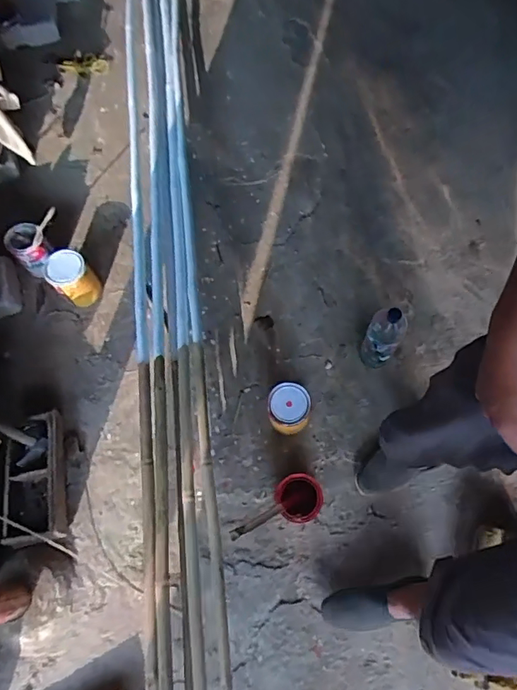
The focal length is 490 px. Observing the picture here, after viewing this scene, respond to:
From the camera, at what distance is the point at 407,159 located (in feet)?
4.949

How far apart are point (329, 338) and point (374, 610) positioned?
26.68 inches

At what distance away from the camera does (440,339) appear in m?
1.332

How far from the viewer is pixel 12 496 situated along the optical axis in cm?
118.4

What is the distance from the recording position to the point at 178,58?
1.662m

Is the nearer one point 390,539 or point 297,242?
point 390,539

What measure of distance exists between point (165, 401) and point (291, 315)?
0.431m

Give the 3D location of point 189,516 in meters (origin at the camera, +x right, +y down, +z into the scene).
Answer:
(-0.144, 0.369, 1.064)

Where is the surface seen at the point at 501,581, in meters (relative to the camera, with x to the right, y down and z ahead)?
(0.314, 0.306, 0.597)

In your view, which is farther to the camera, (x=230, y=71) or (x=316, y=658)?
(x=230, y=71)

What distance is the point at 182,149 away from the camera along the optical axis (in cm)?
154.9

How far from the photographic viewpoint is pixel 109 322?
141.1 cm

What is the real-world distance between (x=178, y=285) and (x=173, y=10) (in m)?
1.029

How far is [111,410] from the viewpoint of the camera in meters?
1.321

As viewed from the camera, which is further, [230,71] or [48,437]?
[230,71]

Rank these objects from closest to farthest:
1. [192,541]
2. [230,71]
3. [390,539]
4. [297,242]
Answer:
1. [192,541]
2. [390,539]
3. [297,242]
4. [230,71]

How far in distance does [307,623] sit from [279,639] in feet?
0.239

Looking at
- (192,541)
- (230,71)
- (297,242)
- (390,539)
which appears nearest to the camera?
(192,541)

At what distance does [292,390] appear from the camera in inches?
46.52

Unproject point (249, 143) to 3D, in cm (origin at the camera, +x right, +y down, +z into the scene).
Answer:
(-2.0, -63.6, 157.6)

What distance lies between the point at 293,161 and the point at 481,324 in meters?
0.766

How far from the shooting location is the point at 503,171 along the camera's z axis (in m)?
1.508

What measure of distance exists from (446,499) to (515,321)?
912mm
